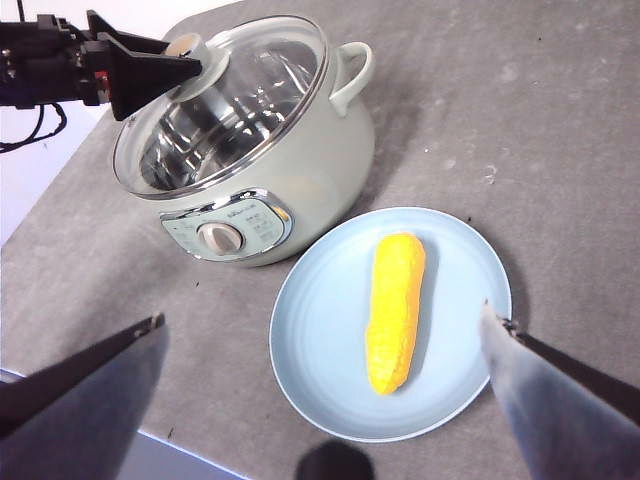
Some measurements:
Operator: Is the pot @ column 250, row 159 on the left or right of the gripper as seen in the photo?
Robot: left
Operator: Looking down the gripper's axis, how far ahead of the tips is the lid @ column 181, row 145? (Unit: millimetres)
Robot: 402 millimetres
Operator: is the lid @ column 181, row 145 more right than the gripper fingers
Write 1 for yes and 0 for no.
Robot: 0
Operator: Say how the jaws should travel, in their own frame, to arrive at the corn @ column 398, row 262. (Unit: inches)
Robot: 2.2 inches to the right, 3.0 inches down, 8.4 inches forward
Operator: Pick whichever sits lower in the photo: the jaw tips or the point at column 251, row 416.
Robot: the point at column 251, row 416
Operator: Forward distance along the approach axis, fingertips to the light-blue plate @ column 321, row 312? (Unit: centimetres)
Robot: 23.8 centimetres
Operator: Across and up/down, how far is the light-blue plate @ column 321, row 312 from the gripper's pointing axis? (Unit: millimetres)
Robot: 5 millimetres to the left, 136 millimetres down
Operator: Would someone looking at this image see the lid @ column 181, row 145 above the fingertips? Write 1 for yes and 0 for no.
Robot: 1
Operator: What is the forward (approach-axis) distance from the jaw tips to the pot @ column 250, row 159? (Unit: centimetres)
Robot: 24.5 centimetres
